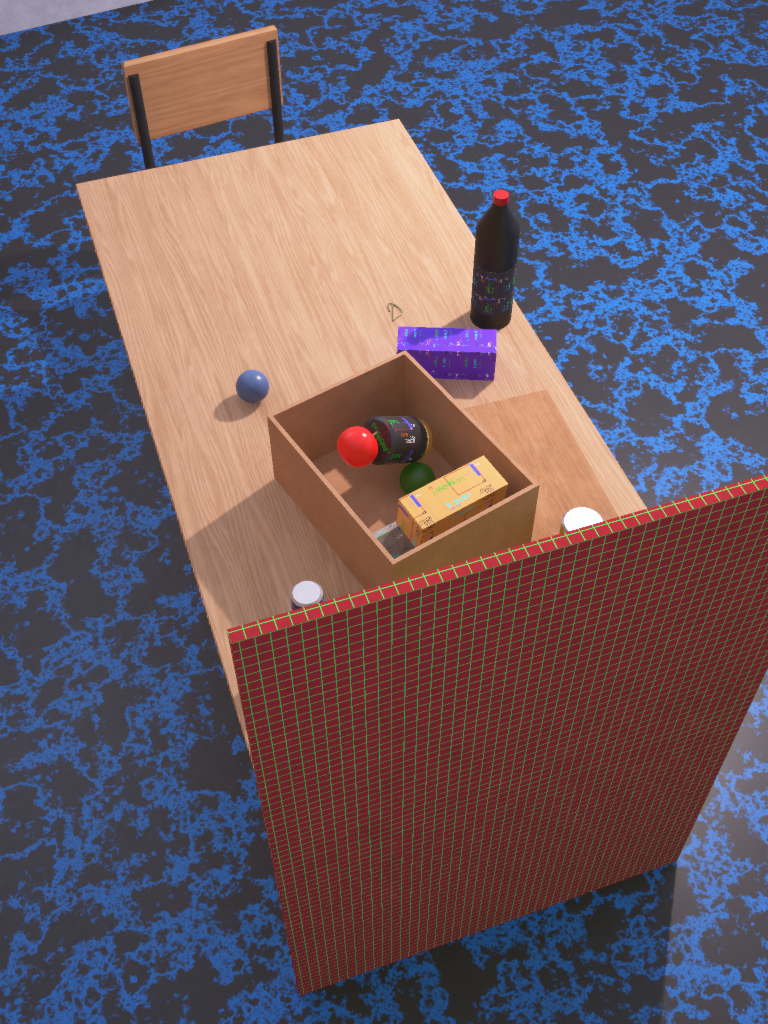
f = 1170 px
Prompt: What distance separates the spot at pixel (375, 643) from the camera? (in m) Reply in plain English.
Response: Roughly 1.45 m.

Prompt: What distance separates the spot at pixel (556, 1) from the camera? (in m) Reply in plain English.
Response: Roughly 4.86 m.

Prompt: What distance separates the box seen at (451, 351) from the camera? (in m) Reply in plain English.
Response: Roughly 2.33 m.

Prompt: What distance separates the bottle seen at (495, 265) from the camera? (in m) Reply in plain English.
Response: Roughly 2.35 m.

Prompt: What distance separates the ball seen at (415, 476) from the camera? (in m) Reply in plain English.
Response: Roughly 2.13 m.

